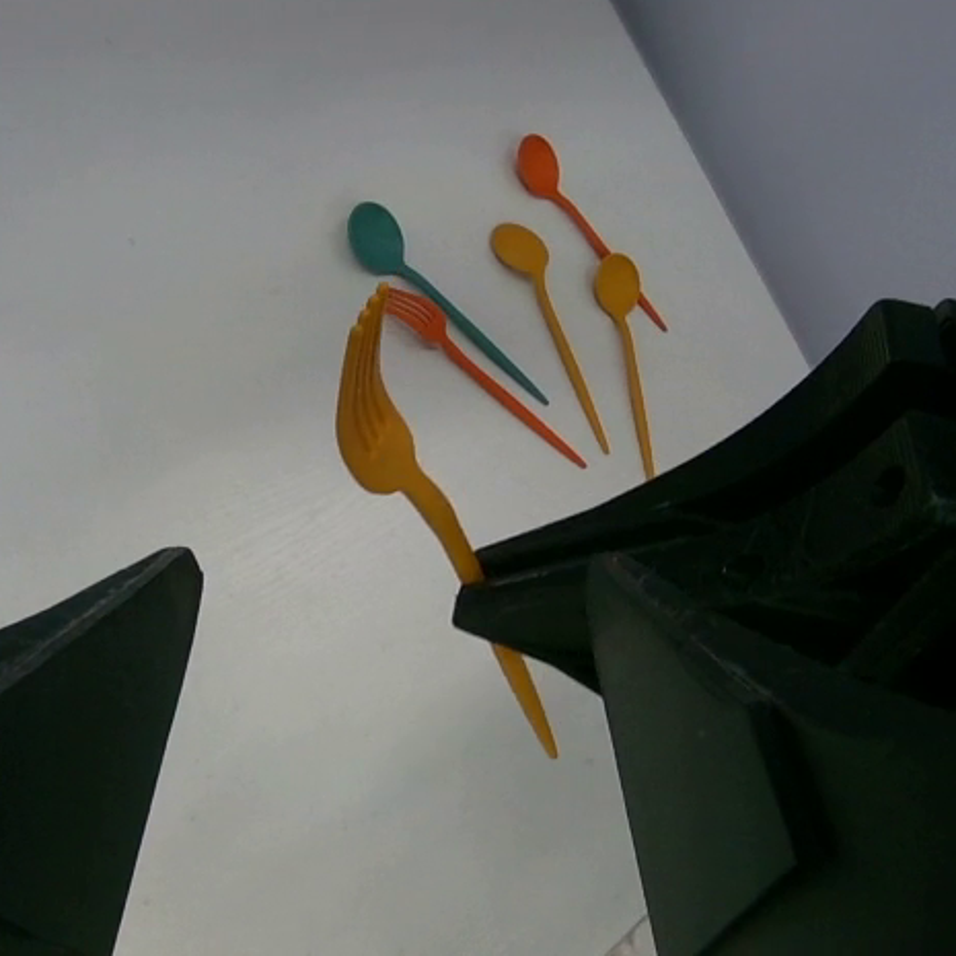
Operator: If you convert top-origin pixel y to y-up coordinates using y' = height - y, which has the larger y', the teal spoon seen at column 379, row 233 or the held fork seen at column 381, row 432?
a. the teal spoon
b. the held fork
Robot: a
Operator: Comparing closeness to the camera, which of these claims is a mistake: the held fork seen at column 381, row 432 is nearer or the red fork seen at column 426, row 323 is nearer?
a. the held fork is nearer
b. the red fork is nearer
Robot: b
